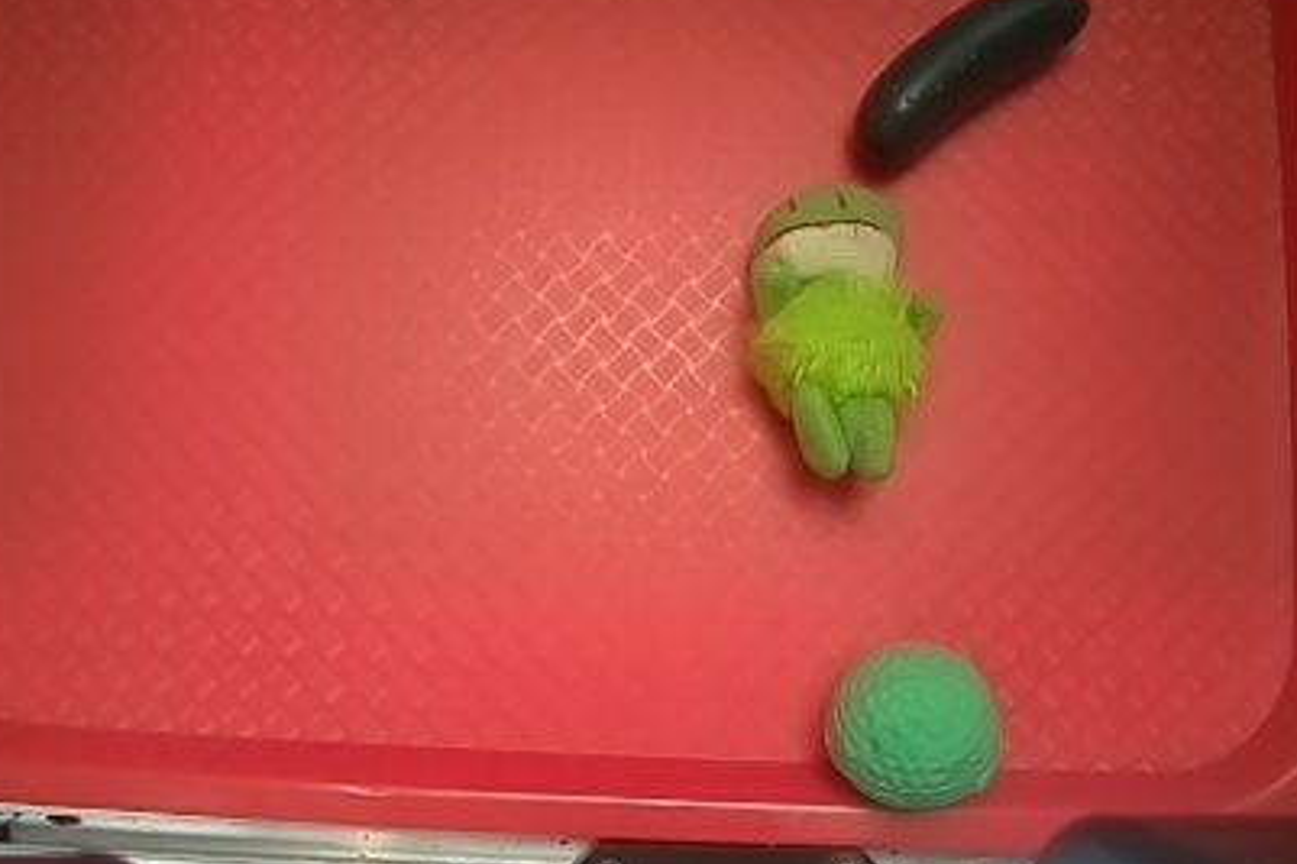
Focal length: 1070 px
If I push the green ball from its right side, will it move away from the centre or toward the centre of the photo?
toward the centre
If a banner gradually covered the image from the top down, which of the yellow-green plush toy or the green ball would be hidden first?
the yellow-green plush toy
Hit the green ball from its right side, as seen in the image: would it move toward the picture's middle?
yes
If the picture were mirrored top-to-bottom, would the yellow-green plush toy then sit nearer the top edge than the green ball?
no
